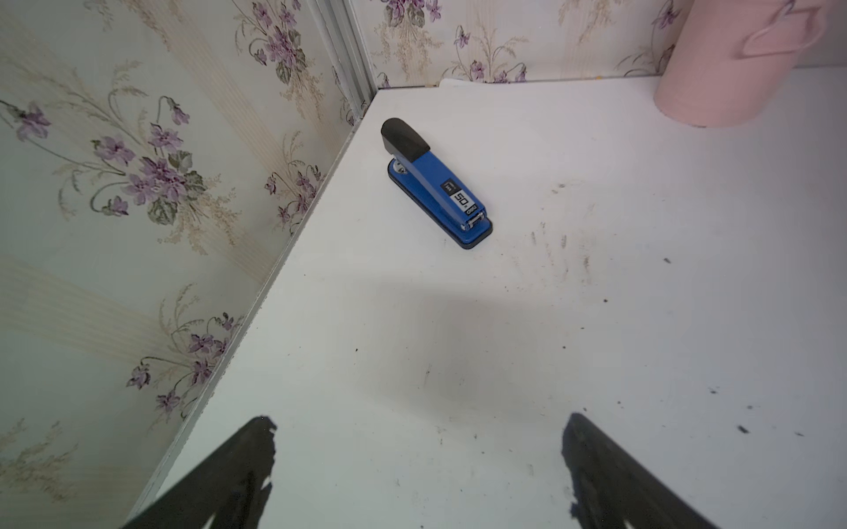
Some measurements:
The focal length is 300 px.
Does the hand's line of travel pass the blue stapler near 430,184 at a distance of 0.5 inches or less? nope
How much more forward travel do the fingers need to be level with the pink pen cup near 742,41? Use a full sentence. Projected onto the approach axis, the distance from the fingertips to the pink pen cup near 742,41 comes to 221 millimetres.
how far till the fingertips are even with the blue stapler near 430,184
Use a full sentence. For the fingertips to be even with the blue stapler near 430,184, the arm must advance 210 millimetres.
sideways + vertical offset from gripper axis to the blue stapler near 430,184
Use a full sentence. The in-plane displacement from the gripper axis to the blue stapler near 430,184 amounts to 11 millimetres right and 23 millimetres up.
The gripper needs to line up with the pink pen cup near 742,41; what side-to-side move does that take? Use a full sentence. Measured left/right from the fingertips, the pink pen cup near 742,41 sits 258 millimetres right.
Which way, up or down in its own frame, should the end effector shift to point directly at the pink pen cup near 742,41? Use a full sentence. In the gripper's own frame, the vertical direction toward the pink pen cup near 742,41 is up.
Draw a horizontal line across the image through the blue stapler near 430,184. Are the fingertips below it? Yep.
